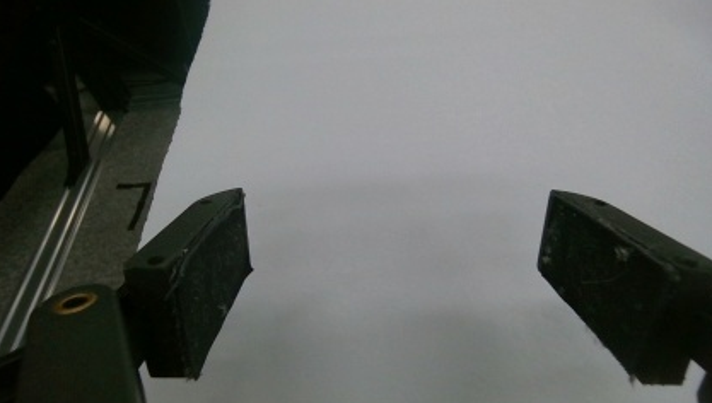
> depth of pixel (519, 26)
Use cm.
24.0 centimetres
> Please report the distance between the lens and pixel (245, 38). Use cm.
24.6 centimetres
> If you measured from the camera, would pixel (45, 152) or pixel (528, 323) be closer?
Pixel (528, 323)
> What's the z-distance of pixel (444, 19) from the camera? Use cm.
24.9 centimetres
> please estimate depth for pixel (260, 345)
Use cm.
12.9 centimetres
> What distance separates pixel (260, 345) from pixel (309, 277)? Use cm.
3.0 centimetres
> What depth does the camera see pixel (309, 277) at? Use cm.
14.3 centimetres
